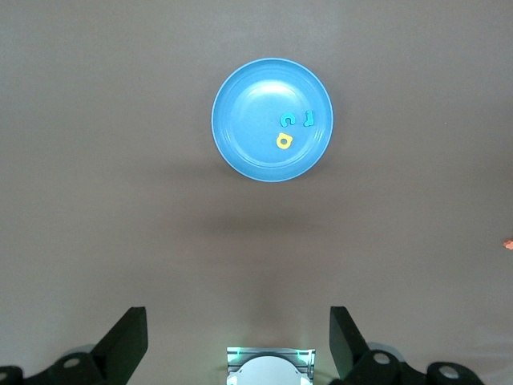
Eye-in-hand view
the blue plate measured width (mm): 196
